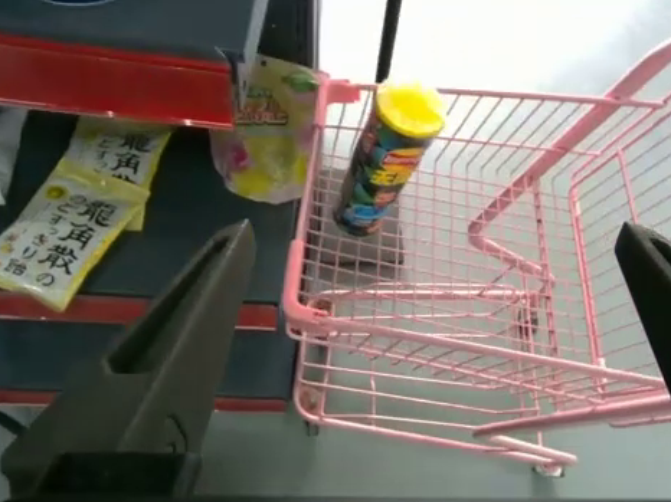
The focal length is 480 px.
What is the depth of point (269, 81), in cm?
58.4
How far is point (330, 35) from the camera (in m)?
1.642
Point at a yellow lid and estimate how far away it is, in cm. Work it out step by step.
Location: (409, 107)
Edge pixels: (378, 109), (443, 112)
Span in pixels = √((443 − 378)² + (112 − 109)²) = 65 px
Real span ≈ 6.0 cm
Depth = focal length × real span / span in pixels = 480 × 6.0 / 65 = 44.3 cm
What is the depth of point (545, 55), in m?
1.847
